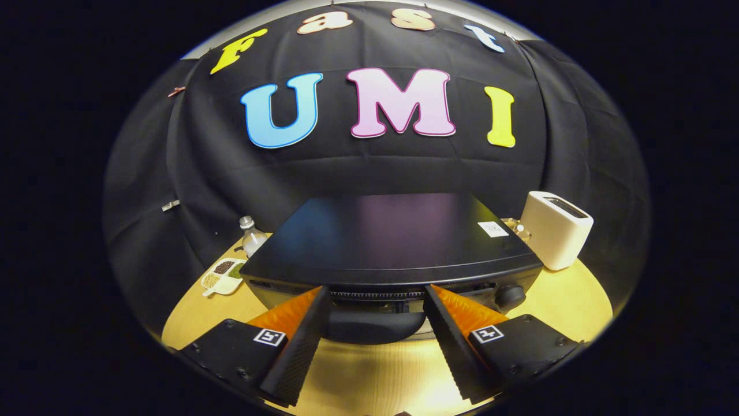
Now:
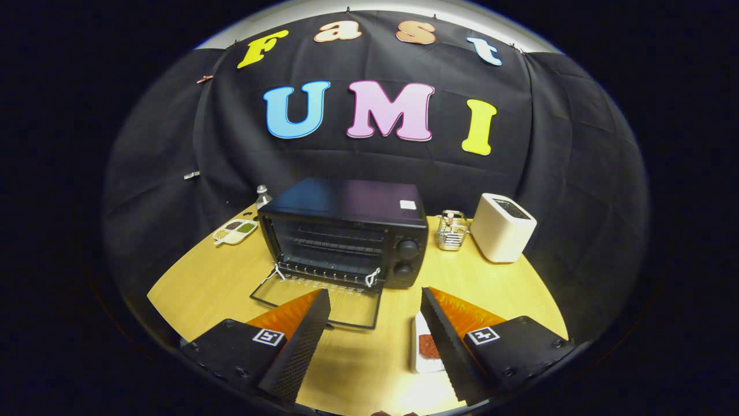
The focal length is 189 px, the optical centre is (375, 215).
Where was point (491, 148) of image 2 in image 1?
[515, 139]
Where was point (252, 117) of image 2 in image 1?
[230, 126]
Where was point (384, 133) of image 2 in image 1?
[399, 129]
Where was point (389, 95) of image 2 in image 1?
[398, 83]
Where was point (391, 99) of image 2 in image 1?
[402, 88]
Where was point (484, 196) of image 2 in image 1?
[532, 195]
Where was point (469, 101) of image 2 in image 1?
[486, 89]
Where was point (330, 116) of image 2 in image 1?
[327, 114]
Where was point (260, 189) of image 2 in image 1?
[244, 224]
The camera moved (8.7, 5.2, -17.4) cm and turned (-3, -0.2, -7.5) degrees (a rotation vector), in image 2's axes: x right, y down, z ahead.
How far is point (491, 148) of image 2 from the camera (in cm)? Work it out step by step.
Same point in image 1: (515, 139)
Lens distortion: too large to triangulate
Estimated depth ~ 72.5 cm
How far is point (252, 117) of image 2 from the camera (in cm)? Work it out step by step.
Same point in image 1: (230, 126)
Lens distortion: too large to triangulate
Estimated depth ~ 64.3 cm
